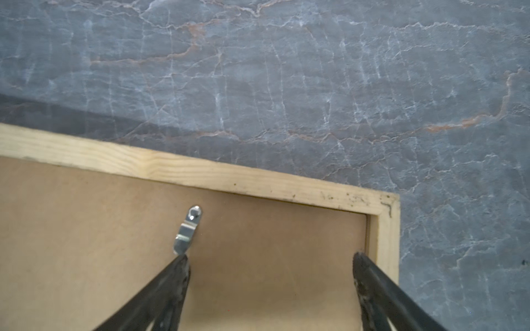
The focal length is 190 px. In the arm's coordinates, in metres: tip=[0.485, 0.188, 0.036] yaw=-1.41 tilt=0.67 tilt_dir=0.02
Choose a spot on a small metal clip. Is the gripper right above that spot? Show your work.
Small metal clip: at (183, 240)
Where the gripper would land: (264, 252)
Gap right in the picture ≈ -0.045 m
Gap up in the picture ≈ 0.009 m
Picture right, in the arm's axes = (cos(yaw), sin(yaw)) = (cos(-1.41), sin(-1.41)) = (0.160, -0.987)
Picture up, in the arm's axes = (-sin(yaw), cos(yaw)) = (0.987, 0.160)
Move = gap right × picture right + gap up × picture up = -0.045 × (0.160, -0.987) + 0.009 × (0.987, 0.160) = (0.002, 0.046) m
Target = tip + move = (0.485, 0.188) + (0.002, 0.046) = (0.487, 0.234) m
Distance to move = √(0.002² + 0.046²) = 0.046 m
Lined up (within 0.02 m)? 0.046 ≥ 0.02, so no
